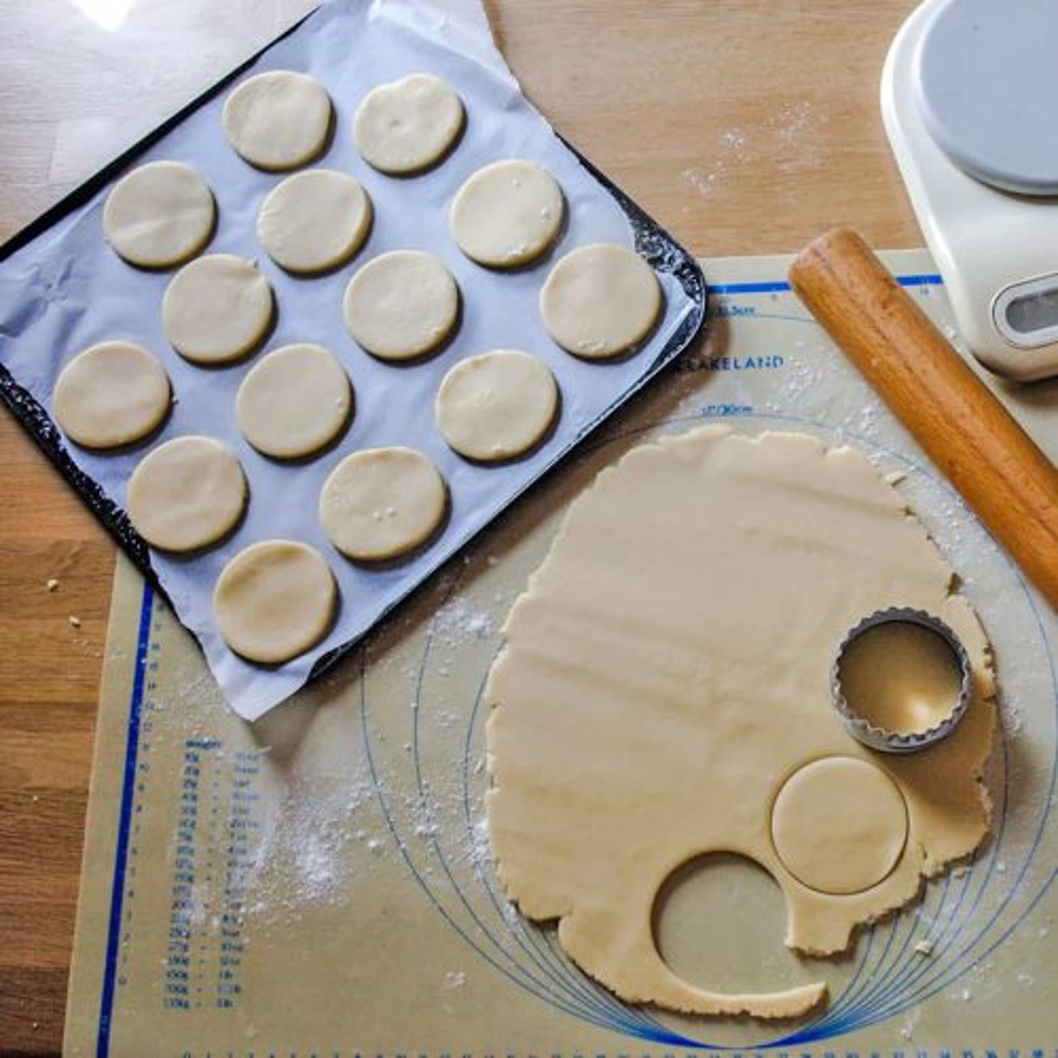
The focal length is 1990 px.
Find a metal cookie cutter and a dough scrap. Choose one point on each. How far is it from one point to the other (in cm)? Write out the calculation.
Metal cookie cutter: at (858, 709), depth ≈ 90.9 cm
Dough scrap: at (709, 697), depth ≈ 93.1 cm
Difference across the image ≈ 6.6 cm
Depth difference = 93.1 - 90.9 = 2.2 cm
Straight-line distance = sqrt(difference across the image^2 + depth difference^2) = sqrt(6.6^2 + 2.2^2) = 7.0 cm
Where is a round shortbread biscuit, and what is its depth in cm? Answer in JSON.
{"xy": [381, 504], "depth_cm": 97.5}
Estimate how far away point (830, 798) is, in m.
0.903
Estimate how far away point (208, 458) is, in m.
0.997
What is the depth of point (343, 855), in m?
0.933
